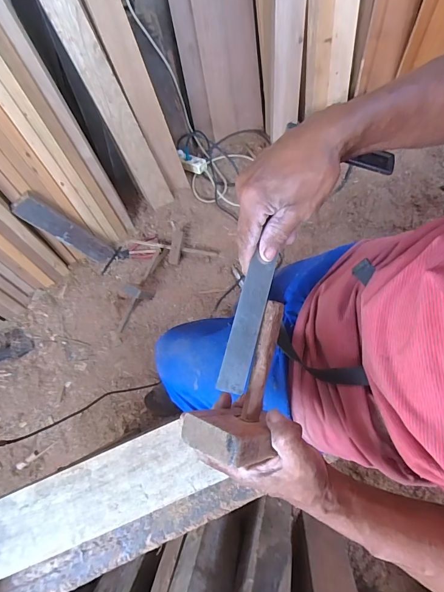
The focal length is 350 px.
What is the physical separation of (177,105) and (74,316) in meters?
0.90

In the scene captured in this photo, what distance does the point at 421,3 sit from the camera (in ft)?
4.43

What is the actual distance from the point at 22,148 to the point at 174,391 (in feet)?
2.93

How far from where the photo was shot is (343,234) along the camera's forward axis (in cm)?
138.2

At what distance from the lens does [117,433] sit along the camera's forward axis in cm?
119.3

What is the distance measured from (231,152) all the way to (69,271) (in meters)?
0.84

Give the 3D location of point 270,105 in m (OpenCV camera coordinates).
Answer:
(0.204, -0.779, 1.414)

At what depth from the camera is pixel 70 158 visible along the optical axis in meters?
1.11

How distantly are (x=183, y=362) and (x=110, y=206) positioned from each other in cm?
94.2

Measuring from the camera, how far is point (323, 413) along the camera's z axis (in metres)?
0.45

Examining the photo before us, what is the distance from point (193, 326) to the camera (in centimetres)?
59.2

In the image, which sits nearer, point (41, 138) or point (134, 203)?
point (41, 138)

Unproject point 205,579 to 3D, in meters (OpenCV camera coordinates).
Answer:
(-0.034, 0.608, 0.734)

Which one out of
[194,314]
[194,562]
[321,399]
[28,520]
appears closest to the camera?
[321,399]

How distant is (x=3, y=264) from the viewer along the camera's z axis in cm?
122.4

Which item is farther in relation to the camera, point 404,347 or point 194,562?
point 194,562

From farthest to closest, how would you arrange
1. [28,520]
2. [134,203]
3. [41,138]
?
[134,203] > [41,138] > [28,520]

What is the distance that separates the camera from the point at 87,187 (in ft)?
3.94

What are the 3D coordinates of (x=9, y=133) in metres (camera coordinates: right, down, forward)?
(-0.583, -0.448, 0.998)

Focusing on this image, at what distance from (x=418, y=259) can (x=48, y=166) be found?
3.654 ft

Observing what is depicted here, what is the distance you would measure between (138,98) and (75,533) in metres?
1.18

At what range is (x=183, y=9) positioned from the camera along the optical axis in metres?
1.17

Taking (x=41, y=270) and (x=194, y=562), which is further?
(x=41, y=270)
